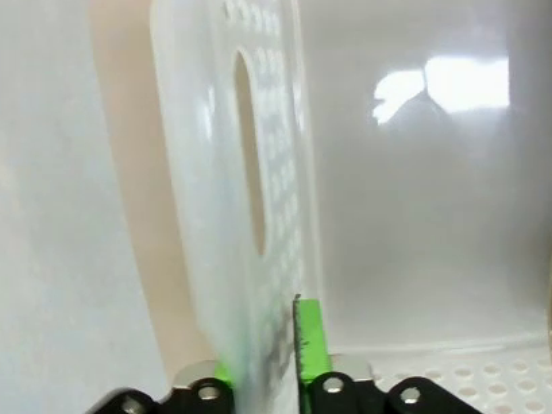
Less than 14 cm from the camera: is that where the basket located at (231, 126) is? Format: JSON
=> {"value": true}
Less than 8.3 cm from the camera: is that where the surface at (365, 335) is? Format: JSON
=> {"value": false}
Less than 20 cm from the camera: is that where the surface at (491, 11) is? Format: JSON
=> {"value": true}
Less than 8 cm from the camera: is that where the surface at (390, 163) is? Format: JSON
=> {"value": false}
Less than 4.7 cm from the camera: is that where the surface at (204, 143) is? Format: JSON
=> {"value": false}
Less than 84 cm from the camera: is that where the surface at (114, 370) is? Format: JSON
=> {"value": false}
